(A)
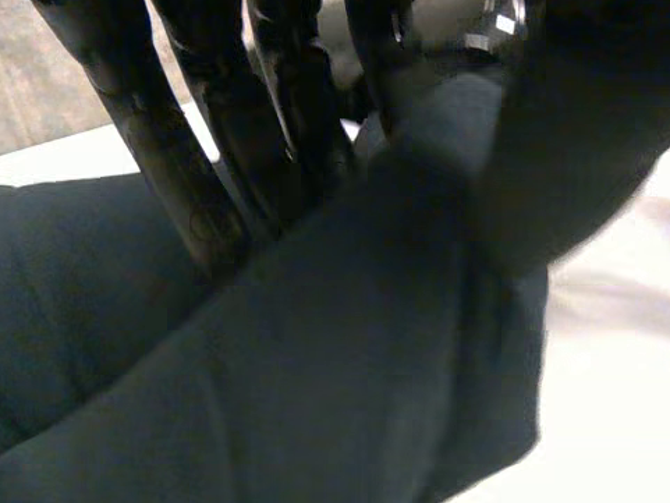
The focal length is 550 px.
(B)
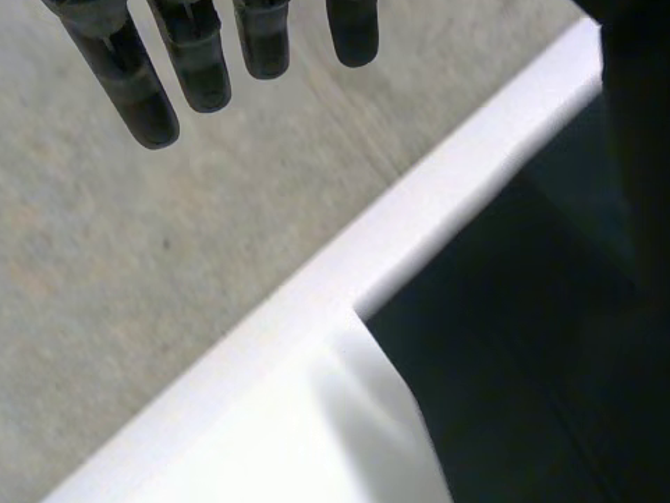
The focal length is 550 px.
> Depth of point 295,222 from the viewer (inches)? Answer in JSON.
{"answer_in": 20.6}
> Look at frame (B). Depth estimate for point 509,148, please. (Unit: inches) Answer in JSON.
{"answer_in": 15.7}
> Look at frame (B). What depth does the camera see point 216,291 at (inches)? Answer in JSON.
{"answer_in": 20.2}
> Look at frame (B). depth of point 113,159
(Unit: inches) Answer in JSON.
{"answer_in": 18.9}
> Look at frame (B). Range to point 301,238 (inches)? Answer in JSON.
{"answer_in": 20.8}
